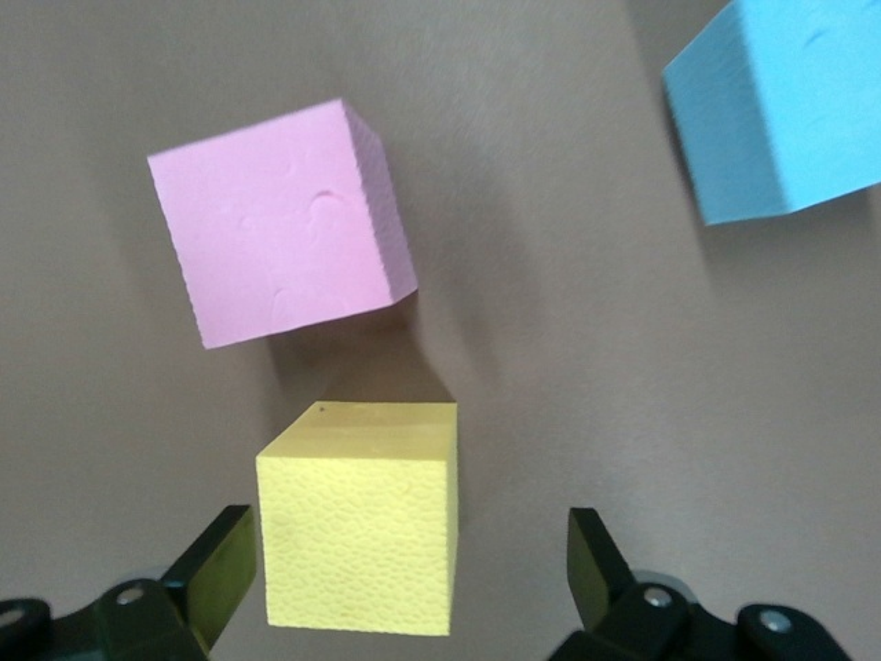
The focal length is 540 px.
Input: Turned a quarter turn counterclockwise, would the yellow block at pixel (359, 503) sit above the light blue block at pixel (775, 88) in the picture? Answer in JSON.
Output: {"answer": "no"}
Input: If a tool sweeps the light blue block at pixel (775, 88) rightward in the camera image, does the light blue block at pixel (775, 88) get closer to the pink block at pixel (280, 207)? Answer in JSON.
Output: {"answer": "no"}
